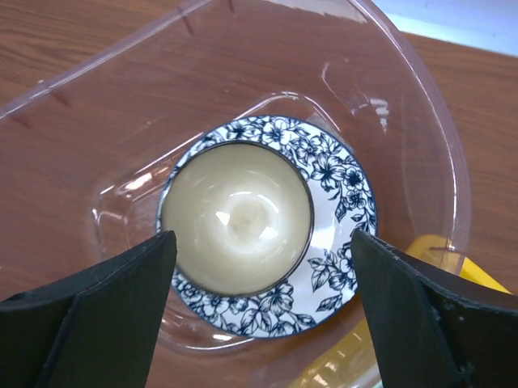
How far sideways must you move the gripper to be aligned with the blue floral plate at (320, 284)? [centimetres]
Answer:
5 cm right
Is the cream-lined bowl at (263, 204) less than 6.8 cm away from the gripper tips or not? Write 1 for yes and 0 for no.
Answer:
0
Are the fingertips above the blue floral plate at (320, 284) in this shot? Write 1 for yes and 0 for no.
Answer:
1
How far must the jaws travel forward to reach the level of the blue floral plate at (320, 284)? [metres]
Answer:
approx. 0.05 m
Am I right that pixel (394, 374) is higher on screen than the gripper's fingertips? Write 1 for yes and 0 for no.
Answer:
0
